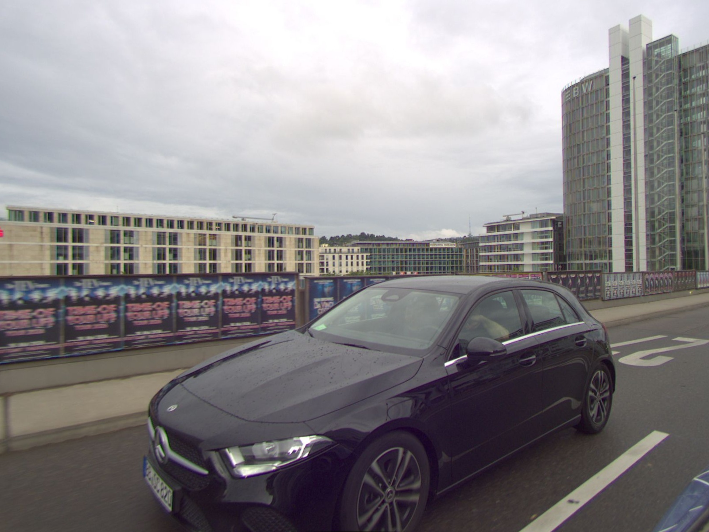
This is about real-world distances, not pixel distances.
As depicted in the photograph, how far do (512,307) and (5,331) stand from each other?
18.2 feet

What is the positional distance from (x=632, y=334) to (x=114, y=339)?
1028 cm

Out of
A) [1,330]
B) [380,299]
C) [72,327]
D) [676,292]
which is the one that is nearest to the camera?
[380,299]

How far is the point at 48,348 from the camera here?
193 inches

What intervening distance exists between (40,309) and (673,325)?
13101 mm

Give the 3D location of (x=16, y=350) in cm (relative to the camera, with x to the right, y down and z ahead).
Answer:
(-358, 86, 467)

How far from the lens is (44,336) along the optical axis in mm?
4865

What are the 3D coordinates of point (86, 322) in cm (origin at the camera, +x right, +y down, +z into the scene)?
(-312, 64, 513)

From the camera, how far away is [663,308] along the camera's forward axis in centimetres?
1445

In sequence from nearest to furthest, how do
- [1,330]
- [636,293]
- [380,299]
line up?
[380,299]
[1,330]
[636,293]

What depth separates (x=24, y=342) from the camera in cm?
473

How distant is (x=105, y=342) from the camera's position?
5.22 meters

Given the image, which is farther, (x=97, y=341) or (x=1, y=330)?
(x=97, y=341)

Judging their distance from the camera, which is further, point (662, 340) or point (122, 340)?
point (662, 340)

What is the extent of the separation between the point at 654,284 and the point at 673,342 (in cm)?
1076

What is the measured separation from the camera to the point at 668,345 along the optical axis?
27.5 ft

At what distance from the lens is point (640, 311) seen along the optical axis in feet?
44.2

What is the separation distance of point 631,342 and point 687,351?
1.01 meters

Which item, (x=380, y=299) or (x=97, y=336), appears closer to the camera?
(x=380, y=299)

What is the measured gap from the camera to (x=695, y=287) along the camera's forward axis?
2180 cm

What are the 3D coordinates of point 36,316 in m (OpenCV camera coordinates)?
(-3.49, 0.53, 4.83)

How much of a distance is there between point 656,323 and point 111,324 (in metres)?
12.7

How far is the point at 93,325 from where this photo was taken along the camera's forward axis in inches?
203
